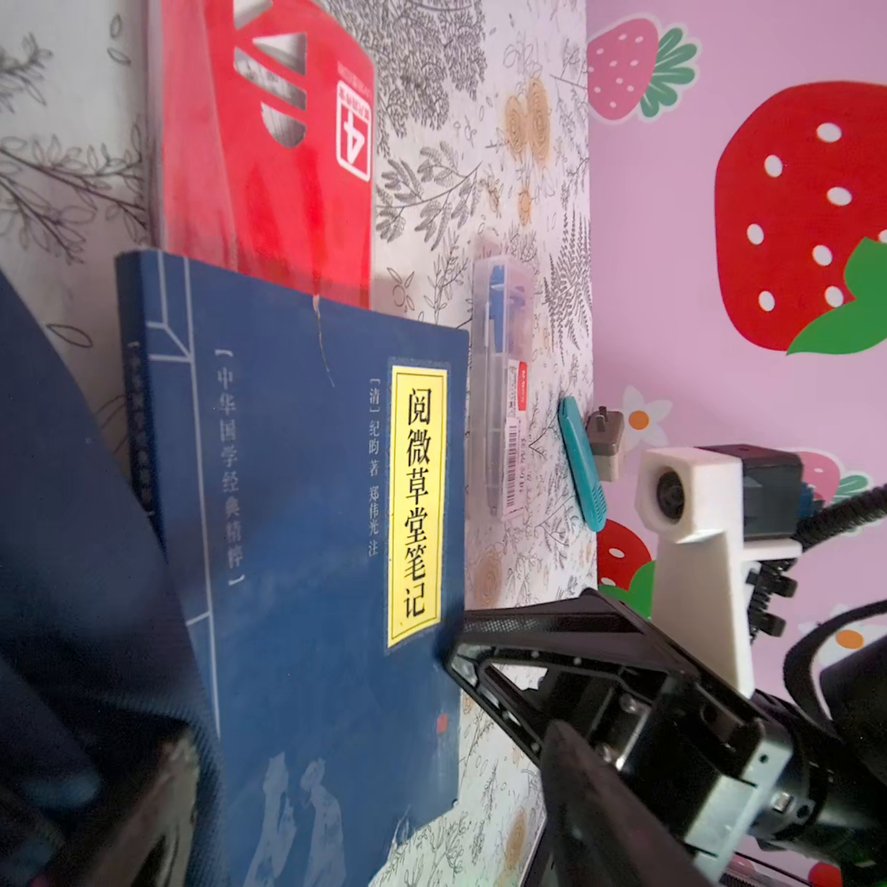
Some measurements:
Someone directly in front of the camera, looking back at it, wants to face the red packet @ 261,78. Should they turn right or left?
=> right
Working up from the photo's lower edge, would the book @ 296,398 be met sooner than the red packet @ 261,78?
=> yes
